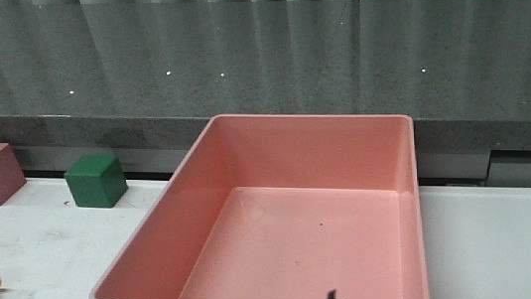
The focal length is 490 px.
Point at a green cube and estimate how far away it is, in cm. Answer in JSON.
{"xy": [95, 180], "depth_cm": 61.1}
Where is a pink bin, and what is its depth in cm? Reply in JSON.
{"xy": [283, 210], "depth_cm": 60.5}
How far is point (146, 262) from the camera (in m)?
0.43
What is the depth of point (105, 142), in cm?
65.8
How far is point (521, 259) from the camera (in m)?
0.52
